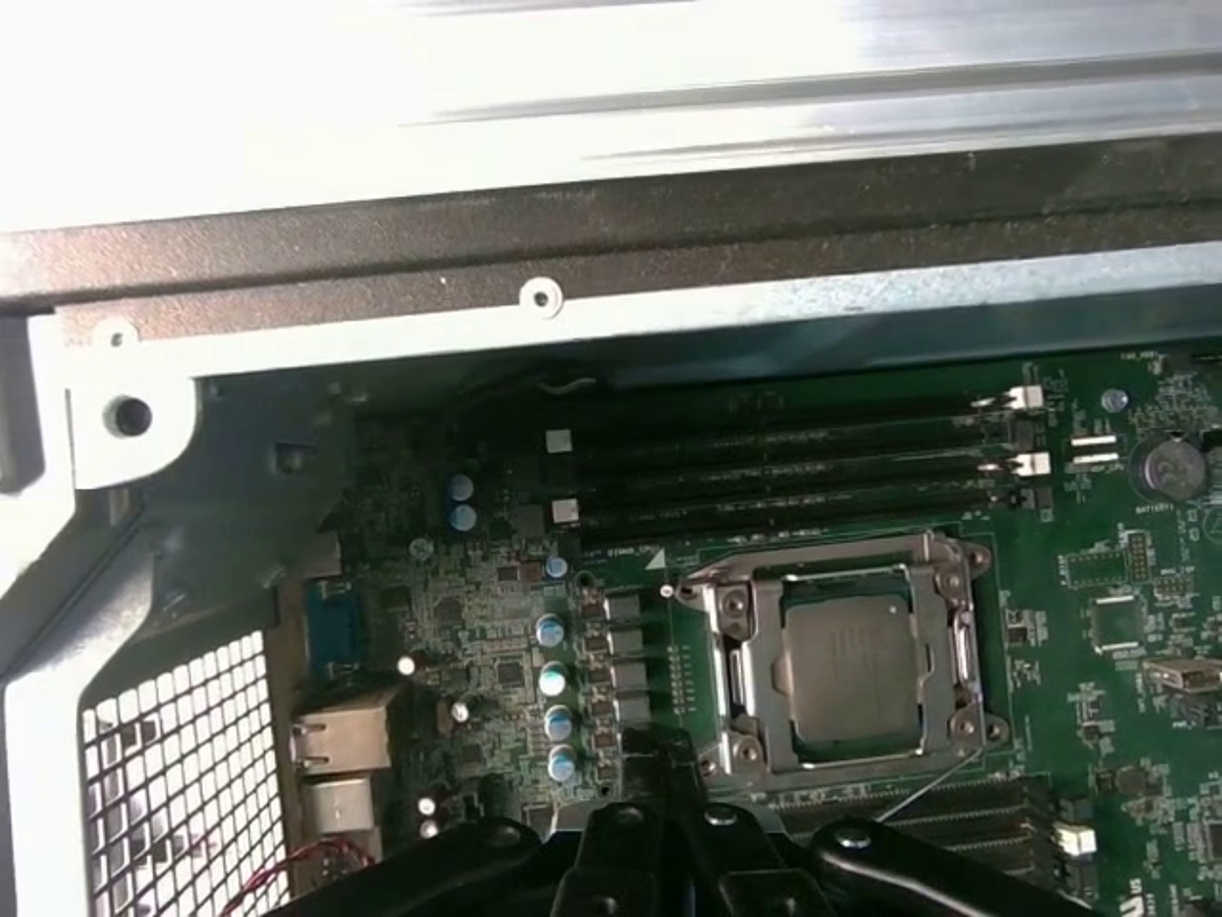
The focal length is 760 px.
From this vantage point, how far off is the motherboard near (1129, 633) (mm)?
244 mm
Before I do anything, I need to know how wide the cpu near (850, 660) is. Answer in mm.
43 mm
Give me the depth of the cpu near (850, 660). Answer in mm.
232 mm
